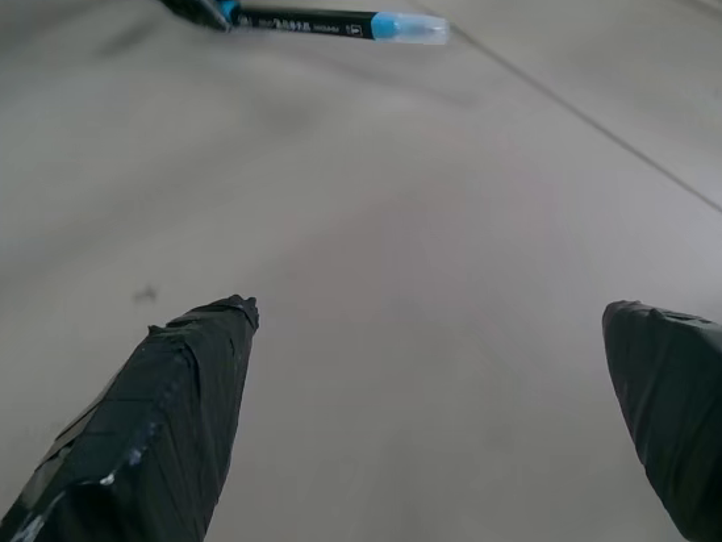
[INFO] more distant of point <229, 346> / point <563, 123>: Point <563, 123>.
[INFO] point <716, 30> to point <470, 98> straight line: 146 millimeters.
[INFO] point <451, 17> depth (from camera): 292 millimeters.
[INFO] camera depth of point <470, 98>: 254 millimeters.
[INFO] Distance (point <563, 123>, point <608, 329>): 172 millimeters.
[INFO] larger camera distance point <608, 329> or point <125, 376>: Point <608, 329>.
